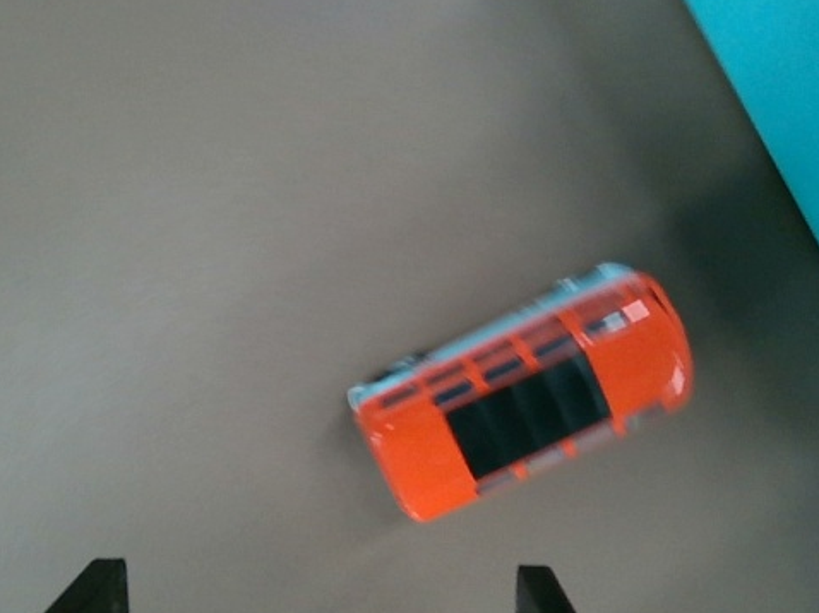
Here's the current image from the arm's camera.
Quick question, how long is the bus @ [525, 394]? Tell me briefly. Answer: Probably 0.111 m.
I need the width of the bus @ [525, 394]. Tell me briefly. Answer: My estimate is 0.055 m.
How far does the bus @ [525, 394] lie from the point of view of this shot? Tell me briefly. Answer: Maybe 0.218 m.
